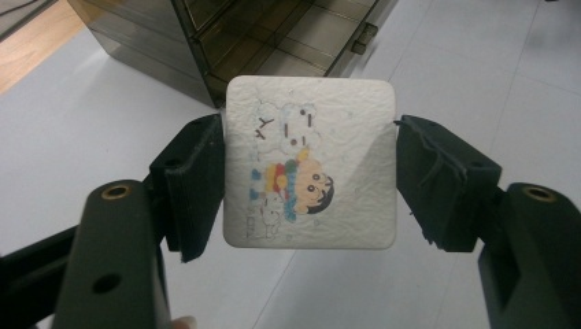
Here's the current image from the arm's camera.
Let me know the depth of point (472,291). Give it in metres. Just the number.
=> 0.180
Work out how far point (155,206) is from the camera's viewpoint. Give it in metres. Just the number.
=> 0.076
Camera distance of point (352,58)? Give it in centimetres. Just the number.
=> 27.0
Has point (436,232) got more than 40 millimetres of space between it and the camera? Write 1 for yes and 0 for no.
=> 1
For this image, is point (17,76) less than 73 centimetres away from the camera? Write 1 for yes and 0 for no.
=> 1
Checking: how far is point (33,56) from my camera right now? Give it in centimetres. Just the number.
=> 30.9
